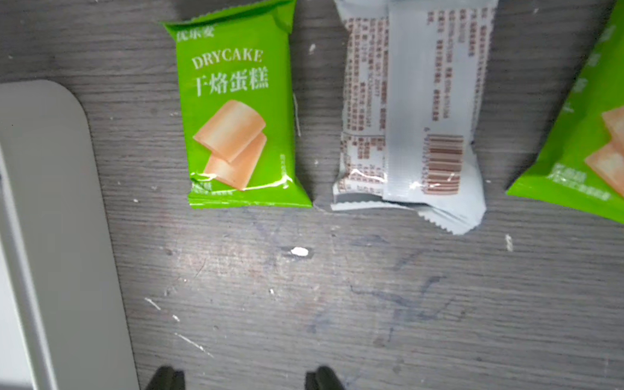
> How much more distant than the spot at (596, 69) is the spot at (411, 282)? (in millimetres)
41 mm
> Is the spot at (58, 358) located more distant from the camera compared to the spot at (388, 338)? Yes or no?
no
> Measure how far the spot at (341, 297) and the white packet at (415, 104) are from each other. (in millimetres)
86 mm
